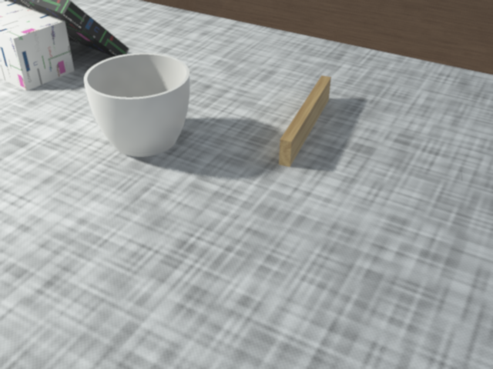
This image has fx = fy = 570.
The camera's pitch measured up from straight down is 53°.
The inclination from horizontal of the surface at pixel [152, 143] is 70°.
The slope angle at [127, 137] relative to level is 74°.
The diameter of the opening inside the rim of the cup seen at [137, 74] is 3.1 inches.
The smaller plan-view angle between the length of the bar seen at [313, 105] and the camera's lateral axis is 69°.
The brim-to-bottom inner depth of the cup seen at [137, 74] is 2.2 inches.
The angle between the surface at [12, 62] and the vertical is 0°.
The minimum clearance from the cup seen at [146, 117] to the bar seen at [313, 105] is 3.2 inches.
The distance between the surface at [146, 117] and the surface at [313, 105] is 5.8 inches.
